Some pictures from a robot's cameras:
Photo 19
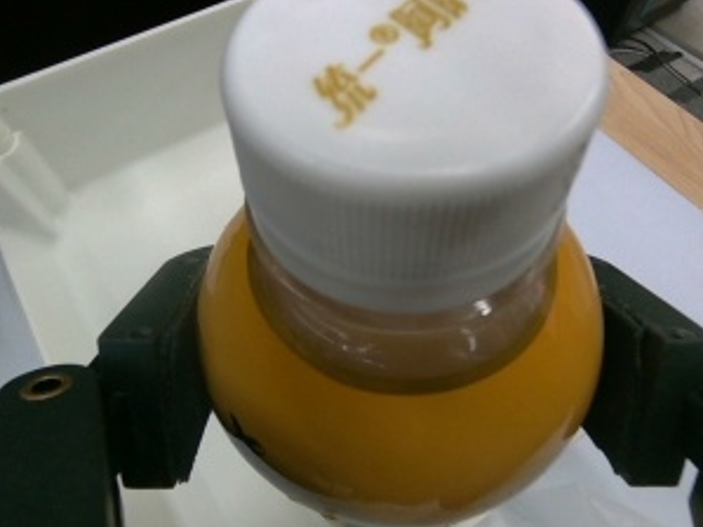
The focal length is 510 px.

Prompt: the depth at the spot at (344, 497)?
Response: 72 millimetres

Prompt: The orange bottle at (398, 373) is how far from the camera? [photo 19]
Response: 66 millimetres

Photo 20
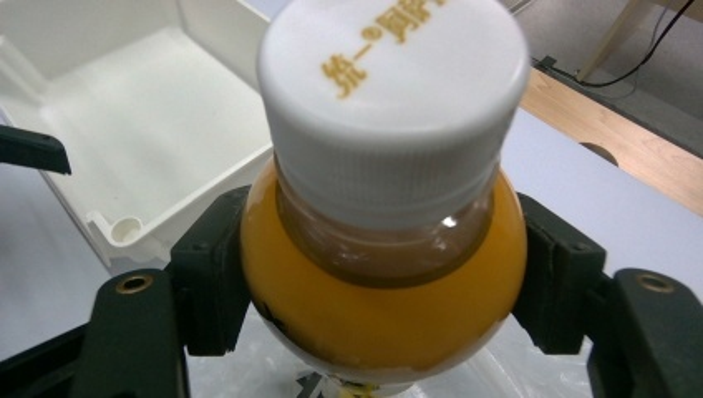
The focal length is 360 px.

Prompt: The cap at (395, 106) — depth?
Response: 46 millimetres

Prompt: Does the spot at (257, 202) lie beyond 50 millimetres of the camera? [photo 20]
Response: yes

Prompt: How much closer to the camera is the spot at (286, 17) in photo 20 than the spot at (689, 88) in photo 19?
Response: 1315 millimetres

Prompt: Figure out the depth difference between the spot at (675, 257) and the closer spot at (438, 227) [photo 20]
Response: 218 millimetres

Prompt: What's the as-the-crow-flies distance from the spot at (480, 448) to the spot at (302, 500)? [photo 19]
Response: 30 millimetres

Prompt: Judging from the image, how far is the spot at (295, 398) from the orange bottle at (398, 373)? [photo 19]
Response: 16 millimetres

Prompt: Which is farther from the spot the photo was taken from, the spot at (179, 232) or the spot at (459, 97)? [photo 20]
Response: the spot at (179, 232)

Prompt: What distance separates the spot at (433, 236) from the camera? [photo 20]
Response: 63 millimetres

